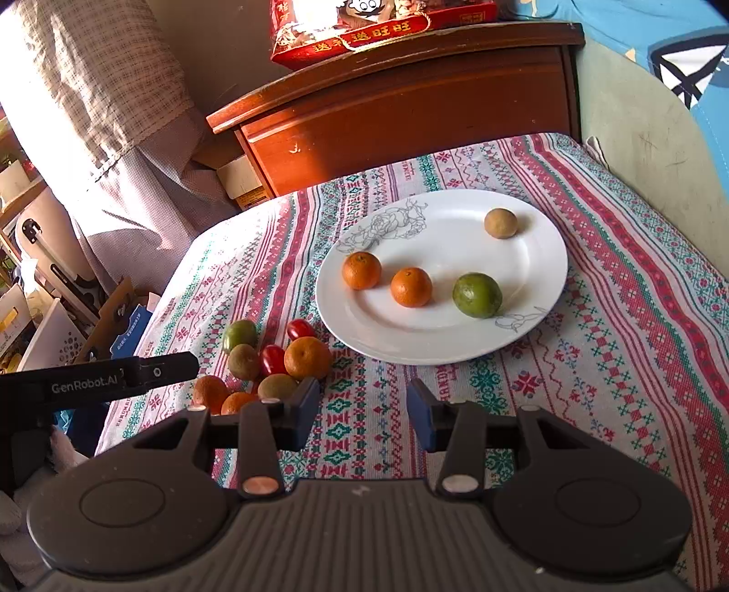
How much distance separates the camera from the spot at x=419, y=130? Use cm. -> The distance between the lens and the spot at x=419, y=130 is 37.8 centimetres.
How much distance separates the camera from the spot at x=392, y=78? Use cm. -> The distance between the lens and the spot at x=392, y=78 is 33.0 centimetres.
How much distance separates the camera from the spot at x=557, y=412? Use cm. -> The distance between the lens and the spot at x=557, y=412 is 15.9 centimetres.
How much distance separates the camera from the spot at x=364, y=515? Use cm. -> The distance between the lens and the spot at x=364, y=515 is 4.9 centimetres.
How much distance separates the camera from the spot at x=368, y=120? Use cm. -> The distance between the lens and the spot at x=368, y=120 is 37.6 centimetres.
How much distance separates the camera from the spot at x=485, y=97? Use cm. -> The distance between the lens and the spot at x=485, y=97 is 33.4 centimetres.
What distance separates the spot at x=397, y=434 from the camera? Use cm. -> In camera coordinates, the spot at x=397, y=434 has a depth of 18.6 centimetres.
